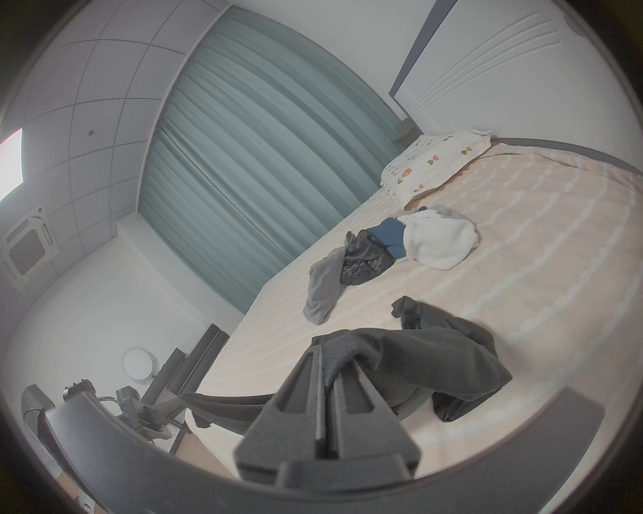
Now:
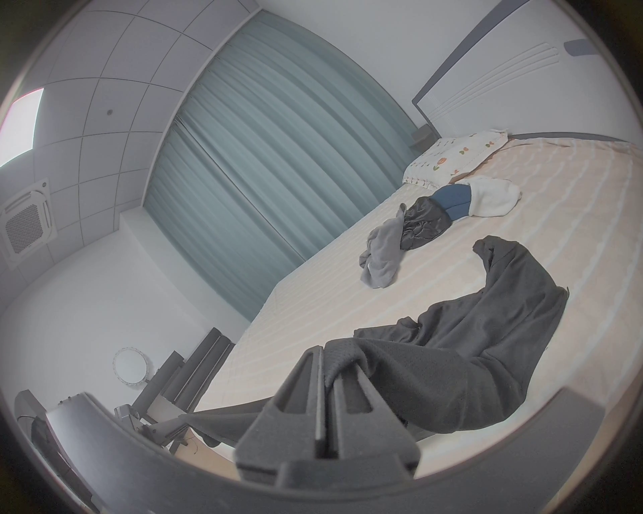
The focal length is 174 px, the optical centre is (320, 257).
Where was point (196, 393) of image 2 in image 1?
[197, 386]
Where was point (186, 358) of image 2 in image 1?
[187, 354]
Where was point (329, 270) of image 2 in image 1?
[296, 285]
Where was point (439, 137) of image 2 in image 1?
[421, 132]
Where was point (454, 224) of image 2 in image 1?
[396, 264]
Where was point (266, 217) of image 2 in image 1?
[251, 220]
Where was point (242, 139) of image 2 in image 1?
[221, 144]
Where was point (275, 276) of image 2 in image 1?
[265, 275]
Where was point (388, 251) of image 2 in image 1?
[322, 290]
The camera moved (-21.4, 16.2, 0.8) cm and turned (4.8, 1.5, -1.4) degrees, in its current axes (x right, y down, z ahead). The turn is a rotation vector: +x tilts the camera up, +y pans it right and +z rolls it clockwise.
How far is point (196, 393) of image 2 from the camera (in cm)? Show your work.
In image 1: (197, 386)
Lens distortion: too large to triangulate
Depth ≈ 150.3 cm
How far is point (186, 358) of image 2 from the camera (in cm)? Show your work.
In image 1: (187, 354)
Lens distortion: too large to triangulate
Depth ≈ 187.1 cm
